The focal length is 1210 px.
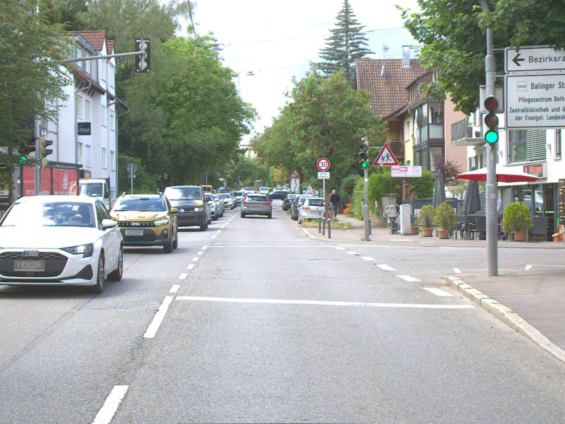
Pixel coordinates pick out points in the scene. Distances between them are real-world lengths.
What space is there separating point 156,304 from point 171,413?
25.3ft

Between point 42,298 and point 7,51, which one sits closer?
point 42,298

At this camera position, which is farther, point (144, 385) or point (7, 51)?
point (7, 51)

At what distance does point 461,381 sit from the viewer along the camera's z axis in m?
10.3

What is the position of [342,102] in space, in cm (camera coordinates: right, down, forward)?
(279, -506, 5642)

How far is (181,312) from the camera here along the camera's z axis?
49.7 feet

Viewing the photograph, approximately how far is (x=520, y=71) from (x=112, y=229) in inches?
299

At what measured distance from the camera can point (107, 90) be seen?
73234 mm

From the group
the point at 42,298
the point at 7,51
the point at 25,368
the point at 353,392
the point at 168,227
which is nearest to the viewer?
the point at 353,392

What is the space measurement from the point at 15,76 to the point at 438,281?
11741 mm

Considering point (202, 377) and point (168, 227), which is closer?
point (202, 377)

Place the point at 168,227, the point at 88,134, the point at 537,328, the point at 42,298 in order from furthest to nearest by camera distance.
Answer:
the point at 88,134 > the point at 168,227 > the point at 42,298 > the point at 537,328

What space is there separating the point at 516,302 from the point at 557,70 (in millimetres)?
5695

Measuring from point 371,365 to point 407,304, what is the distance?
20.7 feet

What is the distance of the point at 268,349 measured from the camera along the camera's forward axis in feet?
39.4

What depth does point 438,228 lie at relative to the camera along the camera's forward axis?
1707 inches

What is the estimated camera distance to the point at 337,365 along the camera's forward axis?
433 inches

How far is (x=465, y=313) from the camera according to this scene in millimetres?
16322

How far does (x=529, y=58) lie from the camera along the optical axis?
20.8 metres

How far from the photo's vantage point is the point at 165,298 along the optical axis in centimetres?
1716

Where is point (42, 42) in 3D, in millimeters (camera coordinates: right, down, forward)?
(-5752, -4027, 28850)

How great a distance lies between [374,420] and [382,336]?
15.6 ft

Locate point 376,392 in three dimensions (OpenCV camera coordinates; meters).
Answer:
(0.75, 1.43, 9.68)
